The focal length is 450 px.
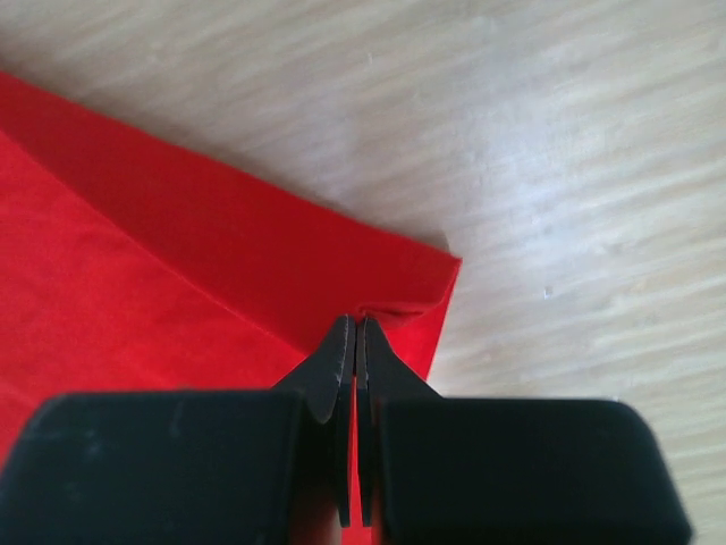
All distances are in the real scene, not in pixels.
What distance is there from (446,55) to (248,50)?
3.61 inches

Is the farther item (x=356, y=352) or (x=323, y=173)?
(x=323, y=173)

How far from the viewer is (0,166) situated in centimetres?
22.8

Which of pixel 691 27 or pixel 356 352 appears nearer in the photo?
pixel 356 352

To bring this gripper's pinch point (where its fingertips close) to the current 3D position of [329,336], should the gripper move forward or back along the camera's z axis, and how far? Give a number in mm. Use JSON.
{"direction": "back", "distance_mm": 29}

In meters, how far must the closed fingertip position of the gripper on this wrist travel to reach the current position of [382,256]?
0.080

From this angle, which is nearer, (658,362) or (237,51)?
(237,51)

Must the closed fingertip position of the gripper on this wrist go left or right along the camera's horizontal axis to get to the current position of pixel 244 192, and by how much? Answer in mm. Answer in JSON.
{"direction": "left", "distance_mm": 58}

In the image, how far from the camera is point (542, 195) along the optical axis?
22.2 cm

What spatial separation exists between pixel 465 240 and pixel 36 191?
0.228 meters

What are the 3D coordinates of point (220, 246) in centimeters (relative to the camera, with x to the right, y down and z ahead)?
(-7.1, -1.2, 21.7)

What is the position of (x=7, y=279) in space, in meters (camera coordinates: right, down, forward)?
(-0.206, 0.005, 0.253)

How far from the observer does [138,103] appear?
21.9 centimetres

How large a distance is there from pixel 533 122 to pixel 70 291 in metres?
0.265

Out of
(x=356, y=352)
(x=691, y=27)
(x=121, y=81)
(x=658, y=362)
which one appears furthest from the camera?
(x=658, y=362)

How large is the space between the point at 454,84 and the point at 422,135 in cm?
2.7

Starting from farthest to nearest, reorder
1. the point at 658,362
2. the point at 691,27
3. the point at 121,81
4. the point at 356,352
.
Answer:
the point at 658,362
the point at 121,81
the point at 691,27
the point at 356,352

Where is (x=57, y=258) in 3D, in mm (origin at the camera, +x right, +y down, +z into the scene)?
(-172, -8, 246)

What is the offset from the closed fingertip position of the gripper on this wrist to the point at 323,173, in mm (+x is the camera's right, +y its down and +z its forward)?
(-18, -68, 76)

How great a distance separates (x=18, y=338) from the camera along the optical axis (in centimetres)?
26.5

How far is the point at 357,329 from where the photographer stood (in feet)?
0.427

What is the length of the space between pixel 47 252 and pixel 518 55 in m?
0.266

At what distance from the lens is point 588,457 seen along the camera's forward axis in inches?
1.26

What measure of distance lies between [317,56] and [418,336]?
0.494 feet

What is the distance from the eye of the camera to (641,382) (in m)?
0.259

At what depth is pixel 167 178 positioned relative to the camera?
219 mm

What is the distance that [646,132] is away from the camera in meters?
0.207
